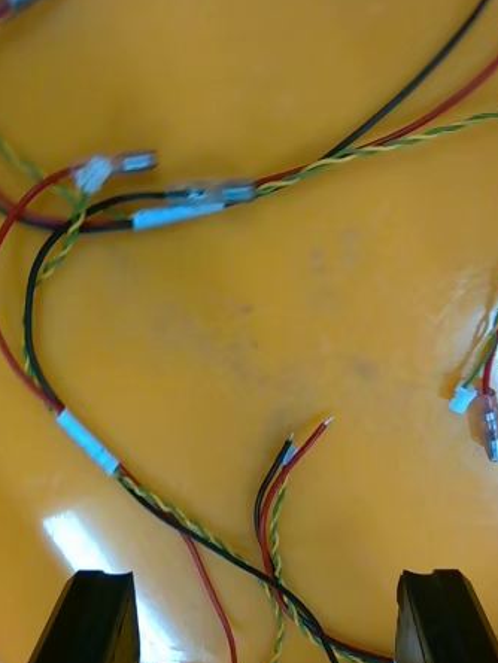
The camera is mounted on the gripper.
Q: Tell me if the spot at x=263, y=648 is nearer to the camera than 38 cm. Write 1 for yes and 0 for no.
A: 1
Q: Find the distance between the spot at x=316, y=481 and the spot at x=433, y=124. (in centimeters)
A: I'd say 10.9 cm.
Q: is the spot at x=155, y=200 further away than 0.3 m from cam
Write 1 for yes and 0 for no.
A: 0
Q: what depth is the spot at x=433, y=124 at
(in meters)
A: About 0.146 m from the camera.
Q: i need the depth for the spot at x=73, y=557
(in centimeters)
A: I'd estimate 19.5 cm.
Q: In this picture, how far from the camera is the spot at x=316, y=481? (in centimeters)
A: Depth: 18.3 cm.
